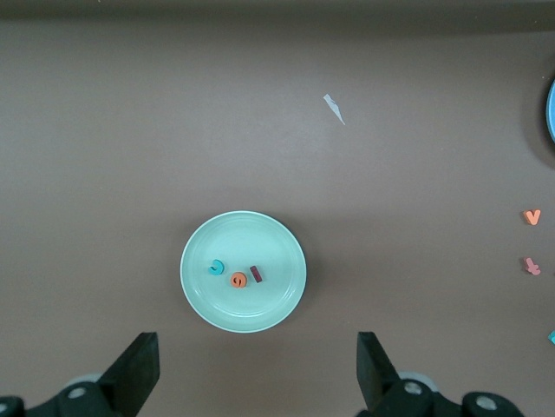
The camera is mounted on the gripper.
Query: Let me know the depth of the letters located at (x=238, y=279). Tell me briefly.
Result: 53.9 cm from the camera.
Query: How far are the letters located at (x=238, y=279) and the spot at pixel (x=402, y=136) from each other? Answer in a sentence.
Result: They're about 34.3 cm apart.
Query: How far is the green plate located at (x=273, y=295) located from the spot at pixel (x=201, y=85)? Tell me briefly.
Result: Approximately 35.0 cm.
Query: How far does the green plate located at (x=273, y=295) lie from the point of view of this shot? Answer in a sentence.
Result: It's roughly 54.7 cm from the lens.
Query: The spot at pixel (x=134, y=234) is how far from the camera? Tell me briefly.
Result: 54.4 cm or so.
